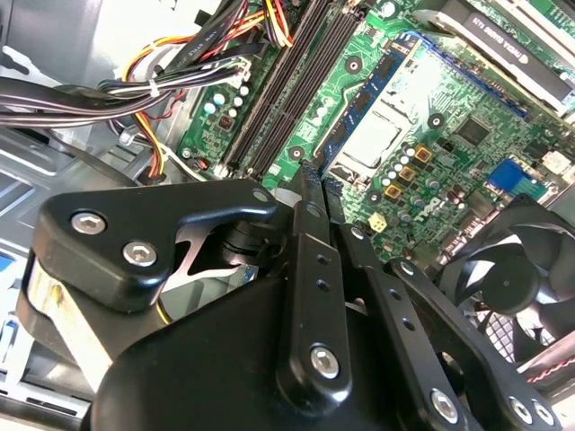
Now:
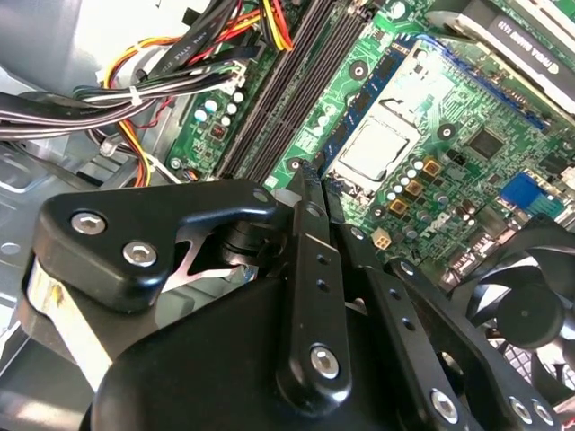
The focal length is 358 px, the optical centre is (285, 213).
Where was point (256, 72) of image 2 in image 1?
[260, 67]
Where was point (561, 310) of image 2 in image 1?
[538, 278]
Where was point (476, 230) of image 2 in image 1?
[467, 214]
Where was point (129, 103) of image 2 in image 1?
[148, 95]
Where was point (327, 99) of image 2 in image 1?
[325, 91]
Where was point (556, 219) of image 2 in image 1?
[539, 201]
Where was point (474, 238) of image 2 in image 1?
[465, 221]
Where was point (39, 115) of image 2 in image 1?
[70, 105]
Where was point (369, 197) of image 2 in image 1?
[366, 183]
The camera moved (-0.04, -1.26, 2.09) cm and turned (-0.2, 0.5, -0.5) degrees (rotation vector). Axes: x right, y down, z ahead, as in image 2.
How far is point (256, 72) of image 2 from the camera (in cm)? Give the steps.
Match in image 1: (260, 67)
Lens distortion: small
Without the rotation = (260, 67) rotated by (0.2, -0.5, 0.5) degrees = (258, 65)
Parallax in y = 65 − 72 = -7 px, too small to triangulate
Depth by eye ≈ 21.6 cm
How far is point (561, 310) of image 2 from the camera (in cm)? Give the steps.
Match in image 1: (538, 278)
Lens distortion: small
Without the rotation = (538, 278) rotated by (0.2, -0.5, 0.5) degrees = (533, 278)
Parallax in y = 278 − 310 = -32 px
Pixels from centre = 278 − 213 = 65 px
Depth = (focal length × move down − pixels from centre × move ahead) / parallax = (358 × (-1.26) − 65 × 2.09) / (-32) = (-451.08 − 135.85) / (-32) = -586.93 / (-32) = 18.3 cm
